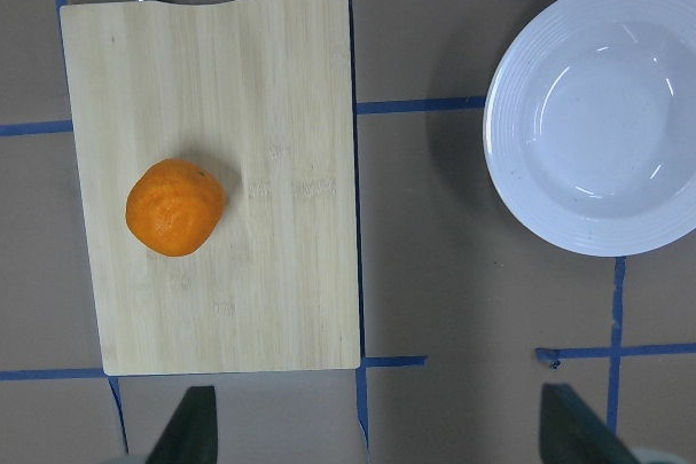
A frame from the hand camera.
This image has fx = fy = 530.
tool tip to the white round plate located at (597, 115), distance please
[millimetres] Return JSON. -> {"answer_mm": 391}
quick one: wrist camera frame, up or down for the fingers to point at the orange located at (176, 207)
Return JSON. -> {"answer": "up"}
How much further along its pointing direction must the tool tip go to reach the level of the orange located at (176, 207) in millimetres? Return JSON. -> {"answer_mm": 253}
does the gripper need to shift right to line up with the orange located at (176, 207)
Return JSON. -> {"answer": false}
